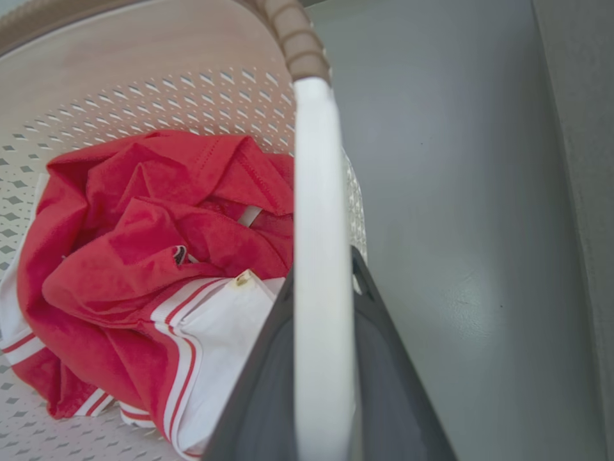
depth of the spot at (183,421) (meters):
0.15
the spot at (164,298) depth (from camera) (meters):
0.16
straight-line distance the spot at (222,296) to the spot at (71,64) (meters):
0.13
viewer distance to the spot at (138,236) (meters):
0.15
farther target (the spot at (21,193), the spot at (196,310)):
spot at (21,193)
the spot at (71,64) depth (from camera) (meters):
0.15
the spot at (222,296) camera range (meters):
0.16
